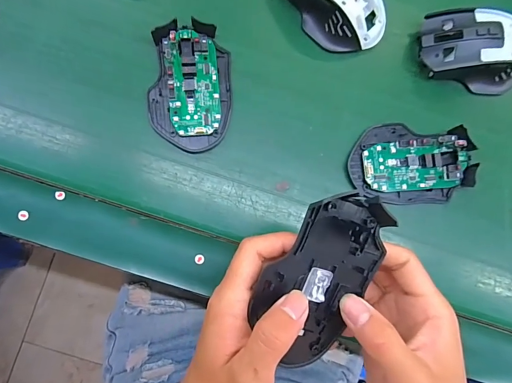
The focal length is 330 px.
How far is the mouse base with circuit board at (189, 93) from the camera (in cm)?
29.8
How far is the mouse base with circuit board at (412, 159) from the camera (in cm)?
30.5
